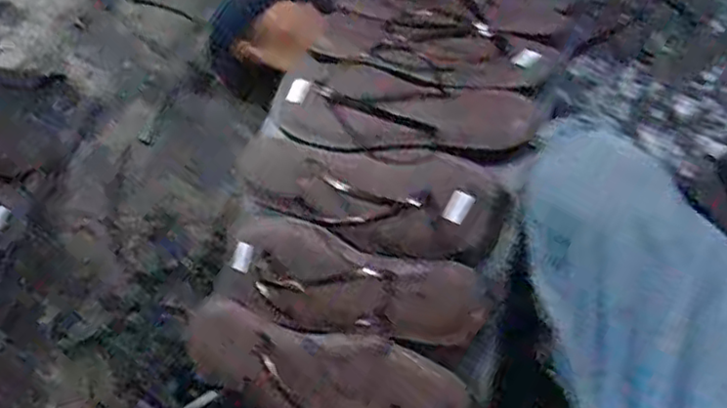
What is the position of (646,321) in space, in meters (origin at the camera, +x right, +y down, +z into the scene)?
(0.190, 0.079, 0.457)

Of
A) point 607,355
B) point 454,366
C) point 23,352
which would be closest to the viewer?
point 607,355

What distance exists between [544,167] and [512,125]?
4.4cm

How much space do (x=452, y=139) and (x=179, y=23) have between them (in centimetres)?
39.9

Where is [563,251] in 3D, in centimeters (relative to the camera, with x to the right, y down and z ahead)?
(14.6, 3.5, 49.8)

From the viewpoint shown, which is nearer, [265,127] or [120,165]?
[265,127]

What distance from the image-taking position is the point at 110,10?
2.658 ft

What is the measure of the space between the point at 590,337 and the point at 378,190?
189 mm

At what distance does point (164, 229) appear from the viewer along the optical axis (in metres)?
0.69

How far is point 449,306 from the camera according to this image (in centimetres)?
51.1

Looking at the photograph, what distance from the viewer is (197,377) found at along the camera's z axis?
2.070ft

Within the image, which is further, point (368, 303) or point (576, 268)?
point (368, 303)

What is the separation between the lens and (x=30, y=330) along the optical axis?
0.66 m

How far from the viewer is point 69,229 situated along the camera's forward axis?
69.9cm

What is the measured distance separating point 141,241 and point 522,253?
391 mm

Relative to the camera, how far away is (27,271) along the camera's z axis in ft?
2.23

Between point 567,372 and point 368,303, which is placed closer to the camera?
point 567,372

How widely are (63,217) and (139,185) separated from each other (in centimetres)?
8.2

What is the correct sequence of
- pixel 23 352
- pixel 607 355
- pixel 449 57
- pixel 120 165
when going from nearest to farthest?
pixel 607 355
pixel 449 57
pixel 23 352
pixel 120 165

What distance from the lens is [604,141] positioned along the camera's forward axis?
0.52m

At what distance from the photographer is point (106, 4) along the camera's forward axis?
32.09 inches

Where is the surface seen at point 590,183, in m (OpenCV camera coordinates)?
(0.170, -0.016, 0.510)

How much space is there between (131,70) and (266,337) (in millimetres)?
378
